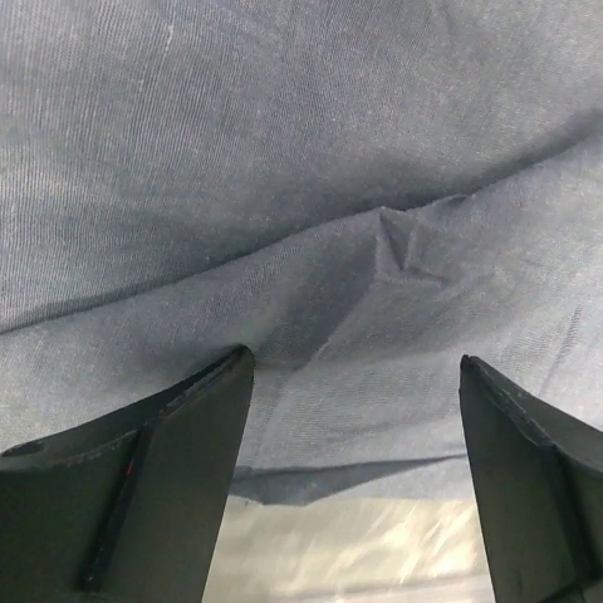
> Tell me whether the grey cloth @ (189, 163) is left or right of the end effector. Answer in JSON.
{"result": "left"}
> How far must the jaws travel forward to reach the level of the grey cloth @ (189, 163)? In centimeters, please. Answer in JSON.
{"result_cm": 1.3}
